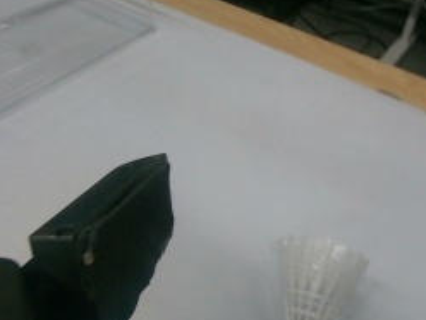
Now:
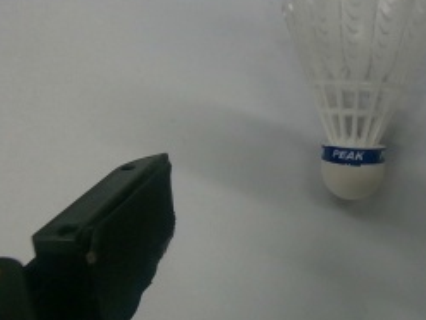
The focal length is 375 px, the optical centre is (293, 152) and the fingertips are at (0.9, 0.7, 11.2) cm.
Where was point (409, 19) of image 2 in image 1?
[347, 266]
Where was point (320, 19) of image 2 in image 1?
[300, 253]
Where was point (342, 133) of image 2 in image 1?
out of view
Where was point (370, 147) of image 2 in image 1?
out of view
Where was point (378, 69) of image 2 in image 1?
[326, 289]
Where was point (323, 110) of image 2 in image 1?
[289, 309]
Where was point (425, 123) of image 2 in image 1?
out of view
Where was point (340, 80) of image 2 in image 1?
[304, 290]
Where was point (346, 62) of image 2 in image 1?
[309, 281]
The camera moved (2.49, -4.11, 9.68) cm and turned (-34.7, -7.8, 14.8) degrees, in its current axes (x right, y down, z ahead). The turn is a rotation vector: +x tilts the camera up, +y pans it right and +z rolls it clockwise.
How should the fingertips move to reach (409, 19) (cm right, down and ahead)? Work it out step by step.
Match in image 1: (347, 266)
Lens distortion: small
Corrected for the turn = (347, 266) rotated by (34.7, 7.8, -14.8) degrees = (401, 8)
Shift in y = 8 - 19 = -11 px
Pixels from centre = 8 - 152 = -144 px
Depth = (focal length * move down - pixels from centre * move ahead) / shift = (375 * (-4.11) - (-144) * 9.68) / (-11) = (-1541.25 - (-1393.92)) / (-11) = -147.33 / (-11) = 13.4 cm
Right of the camera = (x - centre x) * depth / focal length = (409 - 293) * 13.4 / 375 = 4.1 cm
Down from the camera = (y - centre y) * depth / focal length = (19 - 152) * 13.4 / 375 = -4.8 cm
Offset = (right, down, depth) - fingertips = (4.1, -4.8, 13.4) - (0.9, 0.7, 11.2) = (3.2, -5.5, 2.2) cm
Would closing now pinch that exact spot? no
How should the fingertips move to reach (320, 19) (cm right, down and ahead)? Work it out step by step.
Match in image 1: (300, 253)
Lens distortion: small
Corrected for the turn = (300, 253) rotated by (34.7, 7.8, -14.8) degrees = (349, 8)
Shift in x = 349 - 320 = 29 px
Pixels from centre = 349 - 293 = 56 px
Depth = (focal length * move right - pixels from centre * move ahead) / shift = (375 * 2.49 - 56 * 9.68) / 29 = (933.75 - 542.08) / 29 = 391.67 / 29 = 13.5 cm
Right of the camera = (x - centre x) * depth / focal length = (320 - 293) * 13.5 / 375 = 1.0 cm
Down from the camera = (y - centre y) * depth / focal length = (19 - 152) * 13.5 / 375 = -4.8 cm
Offset = (right, down, depth) - fingertips = (1.0, -4.8, 13.5) - (0.9, 0.7, 11.2) = (0.1, -5.5, 2.3) cm
Would closing now pinch that exact spot? no
